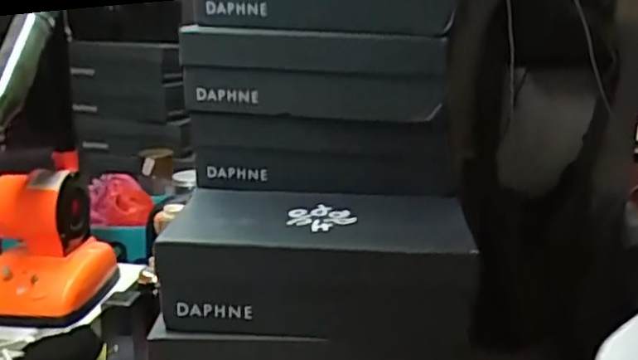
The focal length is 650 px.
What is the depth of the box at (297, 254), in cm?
67.7
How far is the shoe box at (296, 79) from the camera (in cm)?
74.7
